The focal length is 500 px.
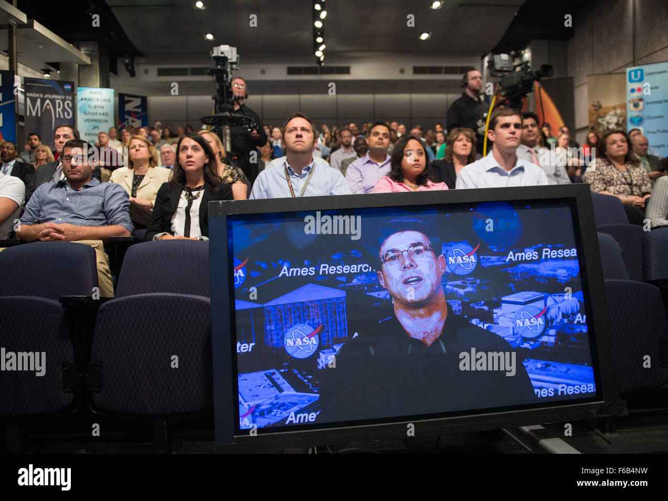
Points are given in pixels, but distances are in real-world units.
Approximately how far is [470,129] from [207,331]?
3458 millimetres

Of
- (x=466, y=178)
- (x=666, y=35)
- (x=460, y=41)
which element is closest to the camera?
(x=466, y=178)

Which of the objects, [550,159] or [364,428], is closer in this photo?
[364,428]

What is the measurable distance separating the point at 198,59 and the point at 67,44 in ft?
9.80

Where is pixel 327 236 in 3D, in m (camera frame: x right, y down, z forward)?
(-0.01, -0.03, 1.06)

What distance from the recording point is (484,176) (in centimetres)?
276

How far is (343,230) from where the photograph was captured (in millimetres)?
1064

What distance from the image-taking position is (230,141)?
463cm

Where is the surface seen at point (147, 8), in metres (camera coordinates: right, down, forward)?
(-3.18, -4.13, 8.52)

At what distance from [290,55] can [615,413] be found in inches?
455

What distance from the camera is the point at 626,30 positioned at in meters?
8.72

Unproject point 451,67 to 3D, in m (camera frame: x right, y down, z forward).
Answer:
(2.75, -4.31, 11.79)

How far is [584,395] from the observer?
1078mm

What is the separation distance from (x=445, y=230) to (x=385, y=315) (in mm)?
227

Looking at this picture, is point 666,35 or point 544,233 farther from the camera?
point 666,35

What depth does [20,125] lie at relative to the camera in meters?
8.52

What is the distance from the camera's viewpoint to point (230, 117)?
158 inches

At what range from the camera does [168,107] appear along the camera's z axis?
13067 mm

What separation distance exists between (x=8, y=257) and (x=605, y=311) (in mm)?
2035

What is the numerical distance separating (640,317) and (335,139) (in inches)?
249

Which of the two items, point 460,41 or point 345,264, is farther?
point 460,41

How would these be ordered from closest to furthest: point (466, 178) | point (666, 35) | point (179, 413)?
1. point (179, 413)
2. point (466, 178)
3. point (666, 35)

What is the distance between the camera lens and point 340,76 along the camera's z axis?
11915 millimetres
